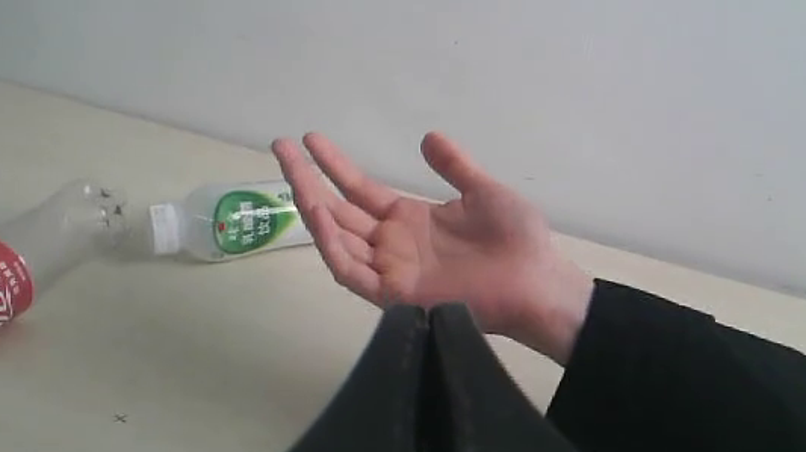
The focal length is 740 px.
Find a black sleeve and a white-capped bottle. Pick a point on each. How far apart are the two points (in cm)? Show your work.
Black sleeve: pixel (755, 445), depth ≈ 27.3 cm
White-capped bottle: pixel (224, 222), depth ≈ 60.0 cm
Offset across the image ≈ 28.4 cm
Depth offset = 60.0 − 27.3 = 32.7 cm
Total distance = √(offset across the image² + depth offset²) = √(28.4² + 32.7²) = 43.3 cm
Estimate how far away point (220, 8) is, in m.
0.77
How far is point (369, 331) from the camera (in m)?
0.56
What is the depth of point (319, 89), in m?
0.77
